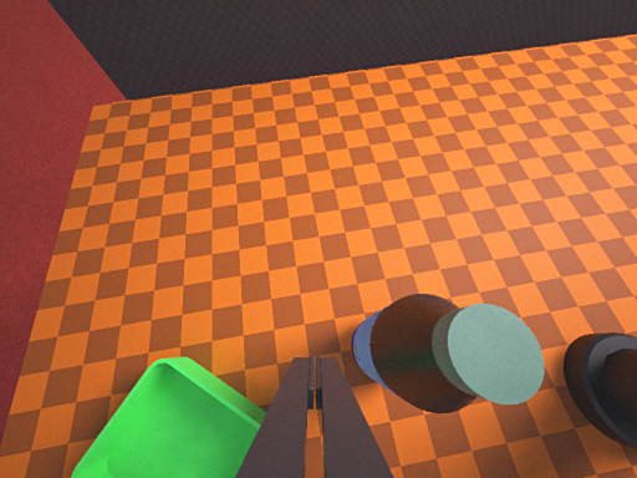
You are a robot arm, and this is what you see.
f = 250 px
For the bottle at <462, 351>, what's the left/right correction for the gripper (cm)? Use signs: + is right. Answer: 4.8
With 18 cm more along my pointing direction, would I still be short of the tray at <174, 427>? Yes or no? Answer: no
How far ahead of the fingertips is the spot at pixel <561, 331>, measured along the gripper's pointing direction (cm)? Answer: 14.1
How much should the claw move across and up or down to aim at the tray at <174, 427> (cm)? Count right and up as positive. Answer: -12.2, -11.4
From this vantage point, how far off is the bottle at <462, 351> (cm)? Answer: 8.0
wrist cam says up or down from the gripper's centerline for the bottle at <462, 351>? Answer: up
